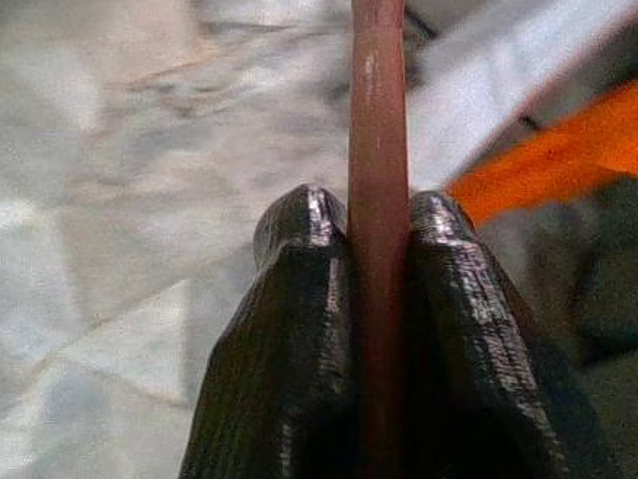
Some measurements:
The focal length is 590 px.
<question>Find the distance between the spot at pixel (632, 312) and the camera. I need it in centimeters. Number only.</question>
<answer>91.9</answer>
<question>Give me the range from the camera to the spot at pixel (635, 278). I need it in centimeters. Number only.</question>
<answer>94.4</answer>
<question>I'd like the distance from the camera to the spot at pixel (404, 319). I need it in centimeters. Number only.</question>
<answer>7.3</answer>
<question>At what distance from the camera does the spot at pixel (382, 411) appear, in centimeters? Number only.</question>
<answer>7.0</answer>
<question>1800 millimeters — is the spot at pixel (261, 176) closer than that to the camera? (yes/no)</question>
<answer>Yes.</answer>
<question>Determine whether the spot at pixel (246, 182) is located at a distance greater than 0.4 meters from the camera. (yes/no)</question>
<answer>Yes.</answer>
